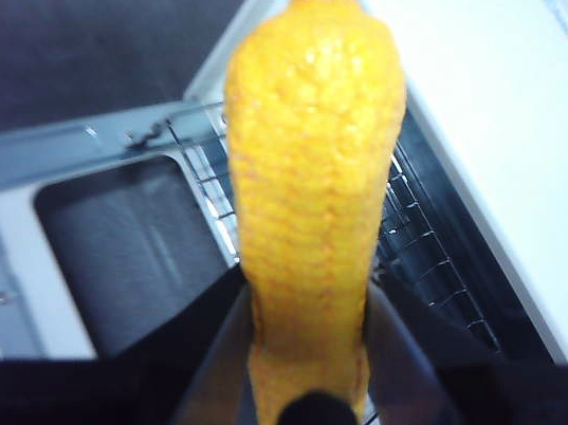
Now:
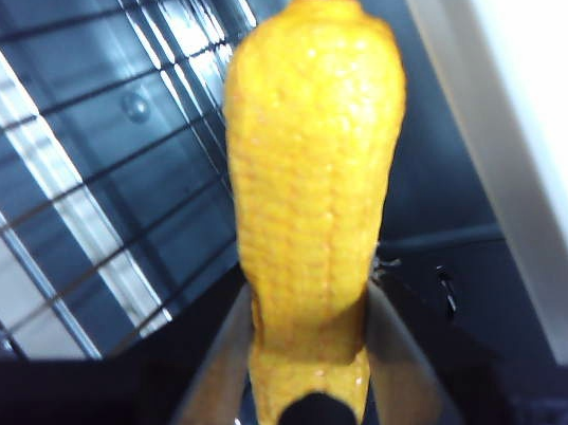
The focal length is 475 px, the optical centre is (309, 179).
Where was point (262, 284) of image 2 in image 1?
moved
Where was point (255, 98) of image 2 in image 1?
moved
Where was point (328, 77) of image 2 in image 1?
moved
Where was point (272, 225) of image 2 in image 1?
moved
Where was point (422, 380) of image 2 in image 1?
on the gripper
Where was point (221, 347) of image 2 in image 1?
on the gripper
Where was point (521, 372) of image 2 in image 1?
on the gripper
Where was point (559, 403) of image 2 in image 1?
on the gripper
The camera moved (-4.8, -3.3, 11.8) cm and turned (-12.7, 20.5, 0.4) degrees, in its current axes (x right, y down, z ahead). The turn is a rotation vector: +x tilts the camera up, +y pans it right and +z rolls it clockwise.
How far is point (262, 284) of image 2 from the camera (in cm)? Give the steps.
Match in image 1: it moved, so can't triangulate
Depth ≈ 10.7 cm
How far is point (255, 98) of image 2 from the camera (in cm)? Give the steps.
Match in image 1: it moved, so can't triangulate
Depth ≈ 8.9 cm
